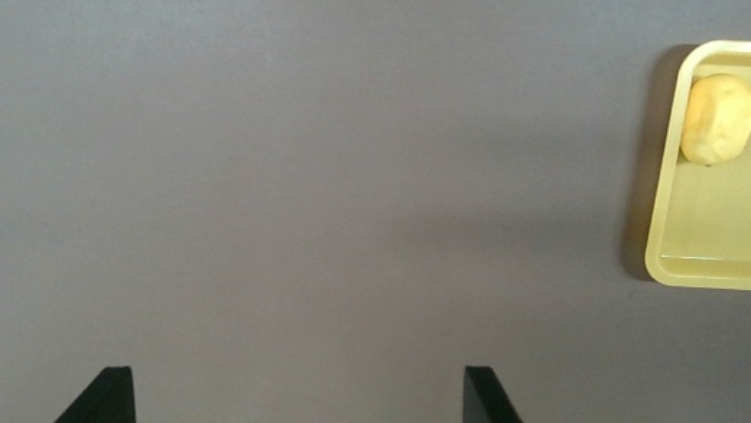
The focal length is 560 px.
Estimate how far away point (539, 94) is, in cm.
59.5
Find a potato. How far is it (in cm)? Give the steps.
Pixel: (724, 100)
Opposite edges: (711, 163), (728, 75)
Apparent size = sqrt((728 - 711)**2 + (163 - 75)**2) = 90 px
Real size ~ 9.0 cm
Distance from the camera = focal length * real size / apparent size = 560 * 9.0 / 90 = 56.0 cm
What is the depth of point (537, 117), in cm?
60.1
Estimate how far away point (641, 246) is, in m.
0.625
